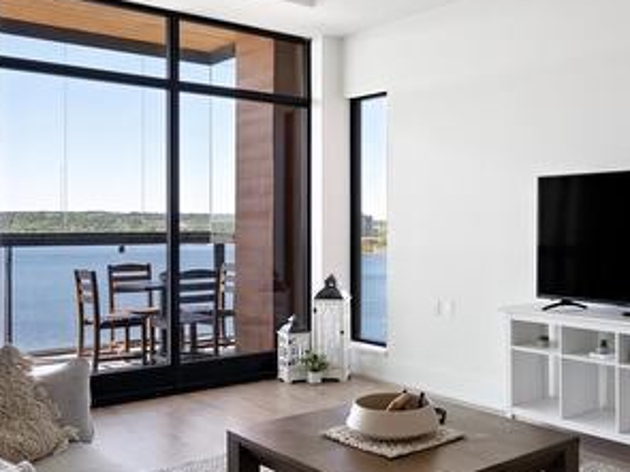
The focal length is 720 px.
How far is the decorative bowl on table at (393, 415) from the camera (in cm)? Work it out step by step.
Edges: (345, 418), (441, 418)
True size ≈ 32.8 cm
Apparent size = 441 − 345 = 96 px
Distance from the camera = focal length × true size ÷ apparent size = 720 × 32.8 ÷ 96 = 246.0 cm
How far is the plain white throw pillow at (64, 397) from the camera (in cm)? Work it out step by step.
Edges: (76, 356), (77, 440)
True size ≈ 29.5 cm
Apparent size = √((77 − 76)² + (440 − 356)²) = 84 px
Distance from the camera = focal length × true size ÷ apparent size = 720 × 29.5 ÷ 84 = 252.9 cm
